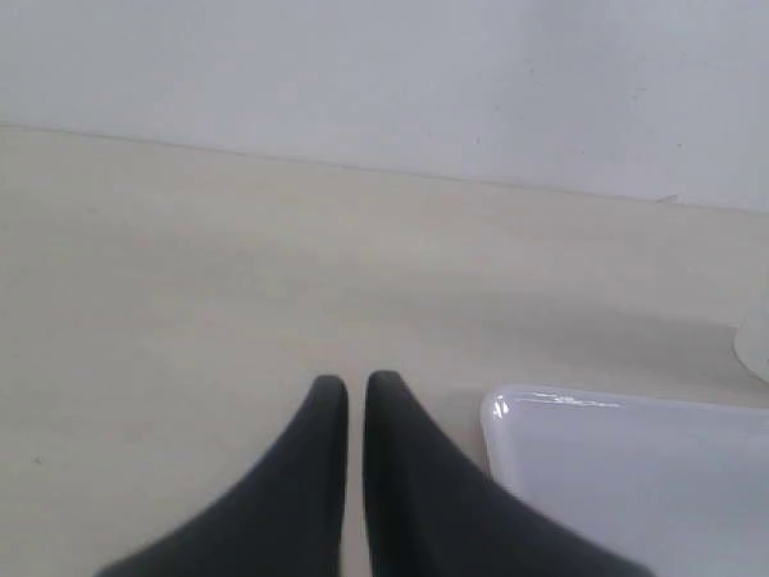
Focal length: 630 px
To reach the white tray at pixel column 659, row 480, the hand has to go right.
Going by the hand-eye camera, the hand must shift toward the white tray down.
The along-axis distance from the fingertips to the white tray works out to 7.7 in.
